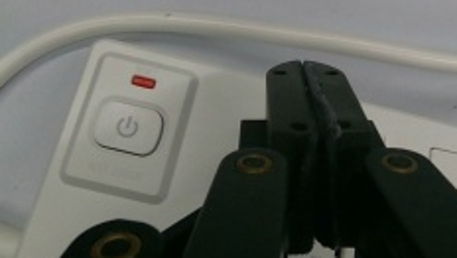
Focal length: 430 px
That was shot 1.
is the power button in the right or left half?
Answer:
Left.
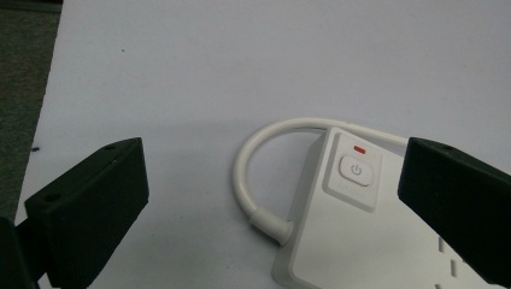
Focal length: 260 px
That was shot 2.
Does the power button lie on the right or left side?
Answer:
Right.
